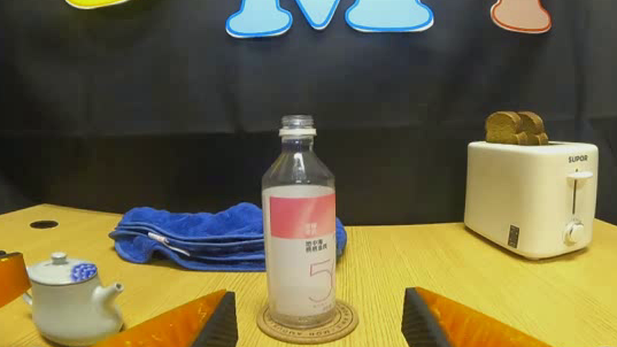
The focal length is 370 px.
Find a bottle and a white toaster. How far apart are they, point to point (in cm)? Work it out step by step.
Bottle: pixel (299, 191), depth ≈ 26.4 cm
White toaster: pixel (529, 183), depth ≈ 38.7 cm
Difference in the image plane ≈ 26.5 cm
Depth difference = 38.7 − 26.4 = 12.3 cm
Distance = √(difference in the image plane² + depth difference²) = √(26.5² + 12.3²) = 29.2 cm
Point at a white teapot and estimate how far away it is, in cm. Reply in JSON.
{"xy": [74, 309], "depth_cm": 19.0}
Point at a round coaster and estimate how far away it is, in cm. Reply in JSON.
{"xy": [340, 326], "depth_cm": 27.0}
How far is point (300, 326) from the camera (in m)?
0.266
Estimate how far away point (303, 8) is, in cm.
59.6
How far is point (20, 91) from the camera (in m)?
0.592
